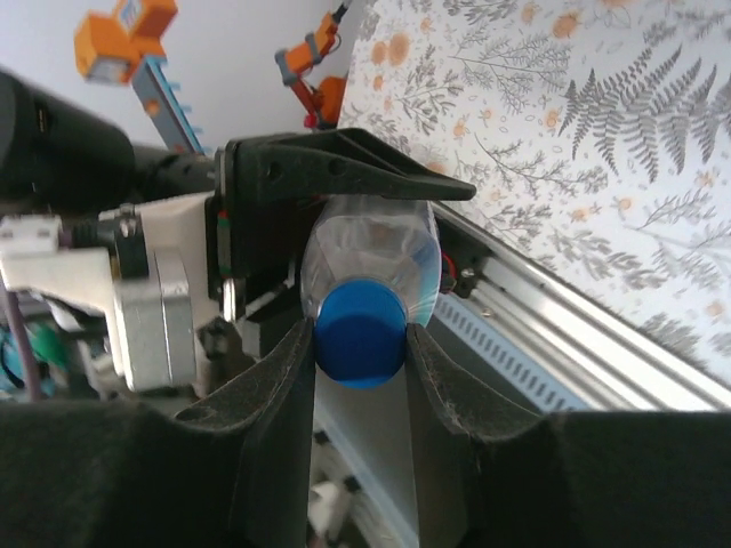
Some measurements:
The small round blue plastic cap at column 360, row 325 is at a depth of 13.5 cm.
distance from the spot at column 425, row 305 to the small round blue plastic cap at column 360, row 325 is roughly 5.3 cm
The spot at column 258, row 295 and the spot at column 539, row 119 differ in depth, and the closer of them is the spot at column 258, row 295.
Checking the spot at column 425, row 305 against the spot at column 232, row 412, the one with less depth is the spot at column 232, row 412.
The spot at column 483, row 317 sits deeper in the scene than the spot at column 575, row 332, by 8.9 cm.
